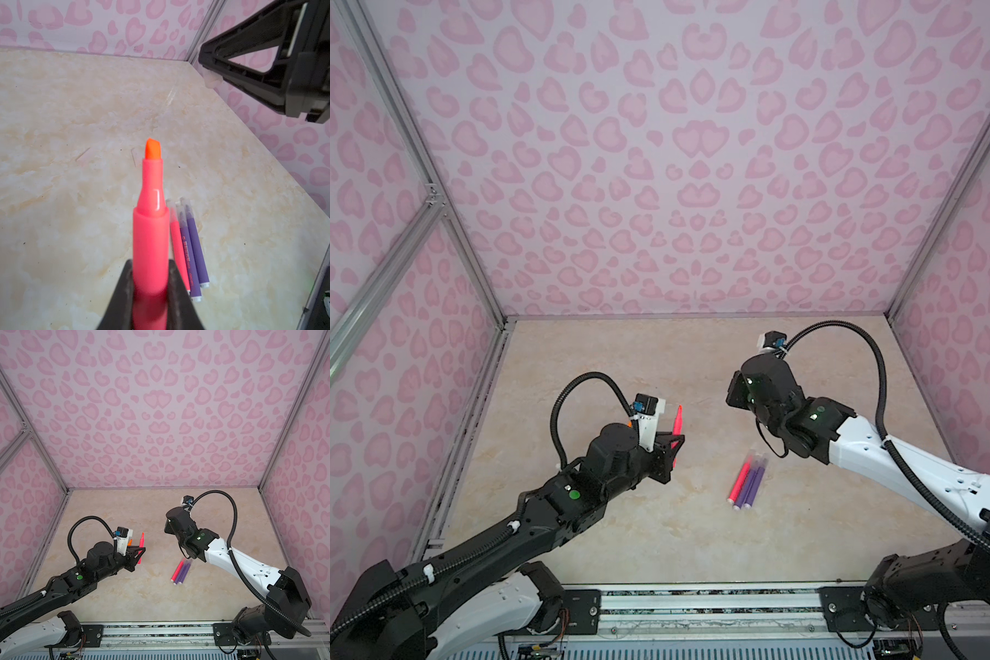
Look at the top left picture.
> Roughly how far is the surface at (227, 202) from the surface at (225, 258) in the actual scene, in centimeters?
11.5 centimeters
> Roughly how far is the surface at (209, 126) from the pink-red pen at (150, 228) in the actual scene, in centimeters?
52.6 centimeters
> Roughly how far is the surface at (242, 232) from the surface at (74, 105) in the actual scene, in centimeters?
42.1 centimeters
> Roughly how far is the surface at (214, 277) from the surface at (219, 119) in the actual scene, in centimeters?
43.8 centimeters
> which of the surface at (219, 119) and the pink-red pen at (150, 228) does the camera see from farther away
The surface at (219, 119)
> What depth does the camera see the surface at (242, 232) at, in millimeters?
386 millimeters
